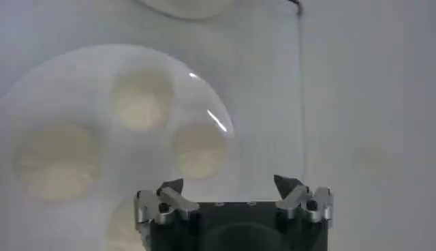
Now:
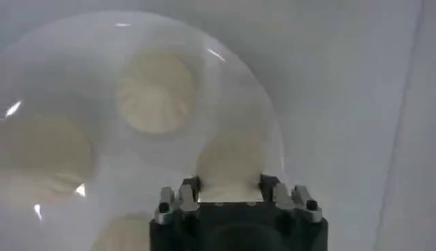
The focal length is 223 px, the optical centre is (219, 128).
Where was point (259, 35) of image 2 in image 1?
[197, 62]
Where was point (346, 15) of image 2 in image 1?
[246, 45]
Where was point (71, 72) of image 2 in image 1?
[73, 98]
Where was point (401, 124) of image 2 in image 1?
[293, 109]
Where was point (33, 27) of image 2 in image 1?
[37, 68]
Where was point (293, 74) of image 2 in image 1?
[222, 85]
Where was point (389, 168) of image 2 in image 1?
[293, 138]
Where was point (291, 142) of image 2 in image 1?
[230, 129]
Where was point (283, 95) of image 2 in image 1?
[219, 99]
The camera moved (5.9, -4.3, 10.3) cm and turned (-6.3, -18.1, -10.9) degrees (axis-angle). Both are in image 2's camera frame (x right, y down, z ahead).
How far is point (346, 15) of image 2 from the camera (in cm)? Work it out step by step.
In image 1: (246, 45)
Lens distortion: small
Corrected for the turn = (246, 45) rotated by (6.3, 18.1, 10.9) degrees = (347, 20)
Parallax in y = 20 - 15 = 5 px, too small to triangulate
Depth by eye ≈ 29.4 cm
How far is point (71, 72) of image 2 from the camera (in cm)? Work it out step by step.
In image 1: (73, 98)
Lens distortion: small
Corrected for the turn = (73, 98) rotated by (6.3, 18.1, 10.9) degrees = (165, 60)
Parallax in x = 165 - 71 = 94 px
Pixels from centre = 165 - 219 = -54 px
Depth = (focal length * move right - pixels from centre * move ahead) / parallax = (223 * 5.9 - (-54) * 10.3) / 94 = (1315.7 - (-556.2)) / 94 = 1871.9 / 94 = 19.9 cm
